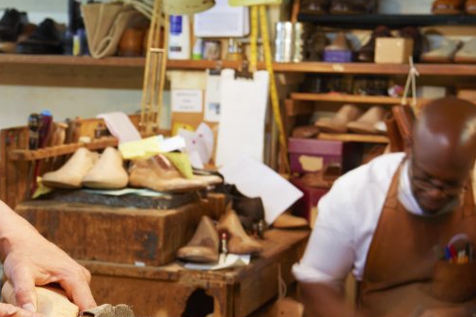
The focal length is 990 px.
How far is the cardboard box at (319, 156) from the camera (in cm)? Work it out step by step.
Edge pixels: (288, 155), (342, 155)
Actual span across the view: about 26.9 cm
Span in pixels = 342 - 288 = 54 px
Depth = focal length * actual span / span in pixels = 990 * 26.9 / 54 = 493.2 cm
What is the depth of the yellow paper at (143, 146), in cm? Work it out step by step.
Edge pixels: (118, 148), (163, 138)
Actual span across the view: about 17.5 cm
Span in pixels = sqrt((163 - 118)^2 + (148 - 138)^2) = 46 px
Depth = focal length * actual span / span in pixels = 990 * 17.5 / 46 = 376.6 cm
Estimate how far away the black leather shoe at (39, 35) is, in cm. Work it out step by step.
Edge pixels: (16, 44), (65, 44)
Actual span across the view: about 26.2 cm
Span in pixels = 65 - 16 = 49 px
Depth = focal length * actual span / span in pixels = 990 * 26.2 / 49 = 529.3 cm
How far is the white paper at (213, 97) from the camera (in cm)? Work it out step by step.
Edge pixels: (214, 71), (210, 123)
Actual span across the view: about 25.8 cm
Span in pixels = sqrt((214 - 210)^2 + (123 - 71)^2) = 52 px
Depth = focal length * actual span / span in pixels = 990 * 25.8 / 52 = 491.2 cm
